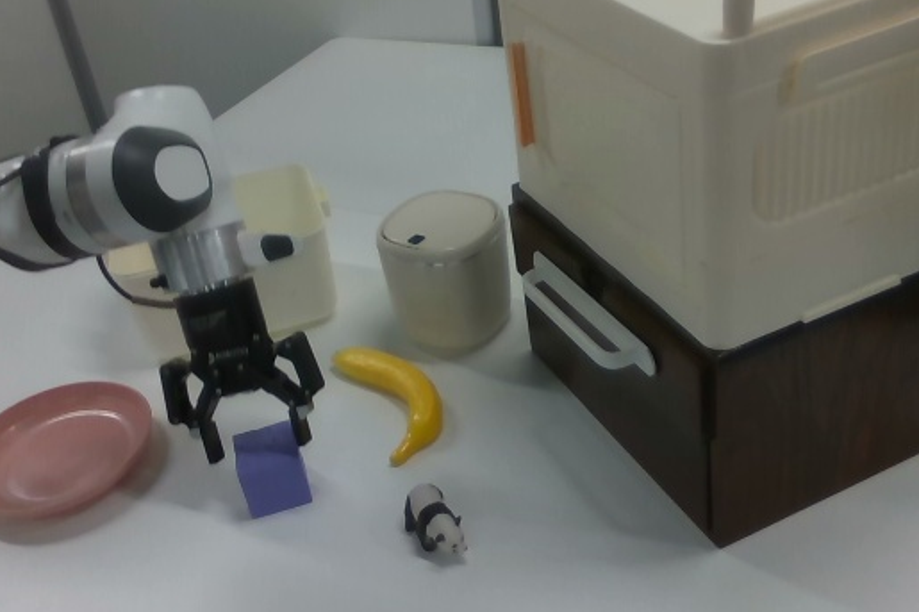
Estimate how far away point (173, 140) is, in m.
0.90
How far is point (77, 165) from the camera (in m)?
0.86
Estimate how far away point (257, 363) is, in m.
0.99
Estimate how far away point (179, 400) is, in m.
1.02
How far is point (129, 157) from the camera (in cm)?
85.7
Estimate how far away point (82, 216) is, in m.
0.87
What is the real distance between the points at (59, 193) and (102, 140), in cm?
5.5
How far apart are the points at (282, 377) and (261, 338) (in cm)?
4.4
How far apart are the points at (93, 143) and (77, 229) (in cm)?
7.0
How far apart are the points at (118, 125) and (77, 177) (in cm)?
5.8
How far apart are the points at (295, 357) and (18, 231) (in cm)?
25.8
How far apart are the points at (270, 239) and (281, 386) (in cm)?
13.5
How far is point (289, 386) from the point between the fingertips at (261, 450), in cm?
6.9
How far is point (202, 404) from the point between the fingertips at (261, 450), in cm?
7.1
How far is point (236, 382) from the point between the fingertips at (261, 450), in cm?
7.2
